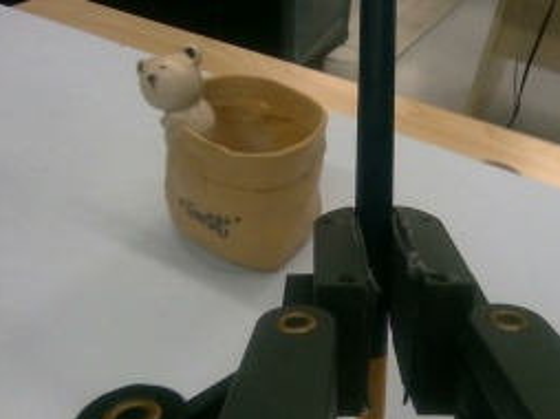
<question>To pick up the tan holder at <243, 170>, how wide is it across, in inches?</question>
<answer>About 2.9 in across.</answer>
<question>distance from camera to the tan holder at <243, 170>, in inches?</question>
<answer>Close to 8.3 in.</answer>
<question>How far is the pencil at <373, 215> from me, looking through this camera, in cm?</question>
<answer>I'd say 9.1 cm.</answer>
